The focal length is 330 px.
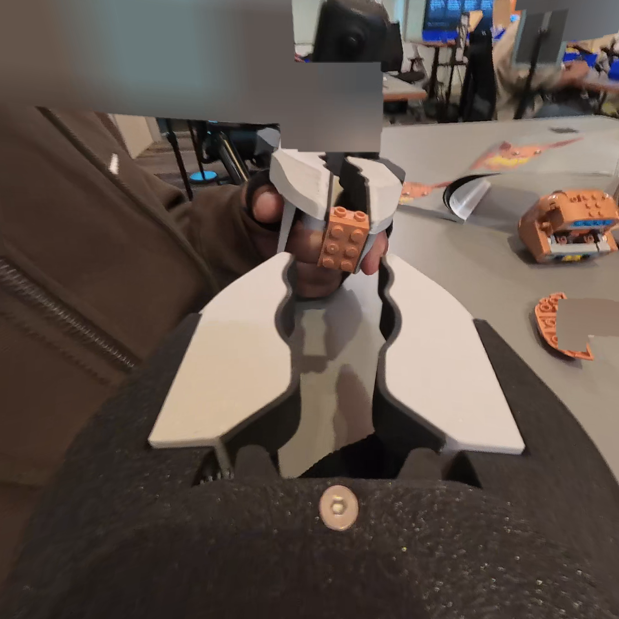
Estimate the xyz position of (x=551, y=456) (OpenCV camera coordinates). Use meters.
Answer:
(0.046, 0.027, 0.060)

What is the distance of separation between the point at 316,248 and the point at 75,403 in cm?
14.3

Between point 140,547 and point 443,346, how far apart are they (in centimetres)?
7.0

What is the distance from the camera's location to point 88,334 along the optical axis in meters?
0.153

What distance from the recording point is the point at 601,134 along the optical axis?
0.298 meters

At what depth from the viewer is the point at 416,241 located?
32.8cm

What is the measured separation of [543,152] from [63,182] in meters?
0.399

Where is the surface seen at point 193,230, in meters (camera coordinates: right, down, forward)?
(-0.096, -0.070, 0.283)

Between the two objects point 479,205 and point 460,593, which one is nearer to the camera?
point 460,593

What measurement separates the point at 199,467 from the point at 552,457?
0.212 feet

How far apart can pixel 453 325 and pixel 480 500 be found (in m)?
0.047

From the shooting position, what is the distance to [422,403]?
70 millimetres

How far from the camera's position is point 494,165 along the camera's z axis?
12.14 inches

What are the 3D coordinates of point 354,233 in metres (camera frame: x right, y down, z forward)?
(0.018, -0.031, 0.124)

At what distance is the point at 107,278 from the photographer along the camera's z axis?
0.169 m

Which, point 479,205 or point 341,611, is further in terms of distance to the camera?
point 479,205

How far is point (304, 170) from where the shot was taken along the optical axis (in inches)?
5.52

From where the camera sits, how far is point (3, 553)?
4.47 inches

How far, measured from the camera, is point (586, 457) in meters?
0.060

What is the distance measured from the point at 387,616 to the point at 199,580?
0.024 metres
